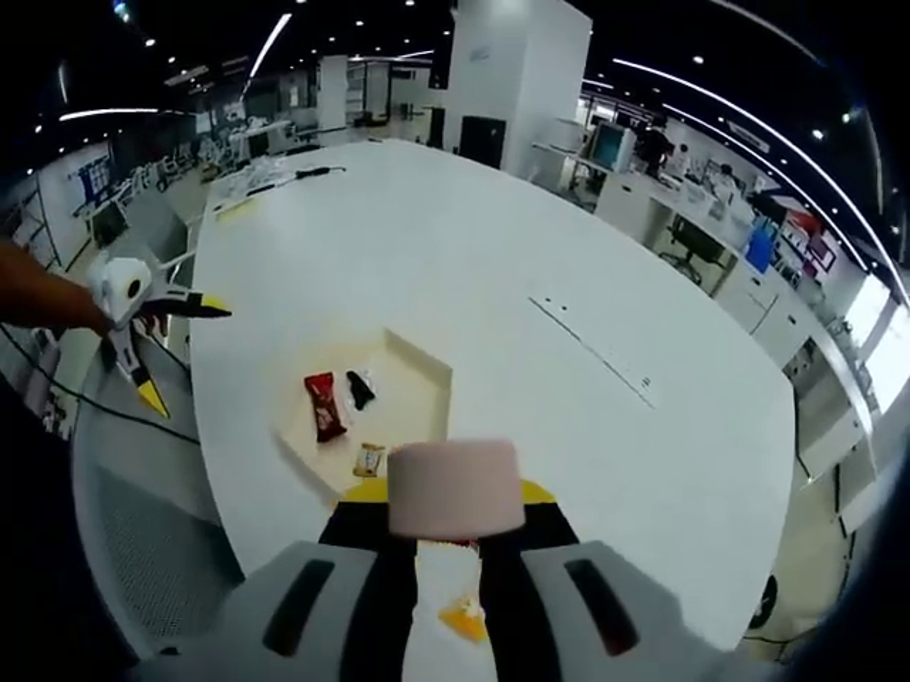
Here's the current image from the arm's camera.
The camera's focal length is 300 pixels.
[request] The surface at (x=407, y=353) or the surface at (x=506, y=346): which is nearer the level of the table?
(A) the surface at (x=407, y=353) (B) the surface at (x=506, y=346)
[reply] B
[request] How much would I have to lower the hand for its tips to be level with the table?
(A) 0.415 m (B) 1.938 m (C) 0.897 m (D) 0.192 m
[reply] D
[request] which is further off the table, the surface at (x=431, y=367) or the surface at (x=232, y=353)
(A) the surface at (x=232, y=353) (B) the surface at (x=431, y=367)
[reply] B
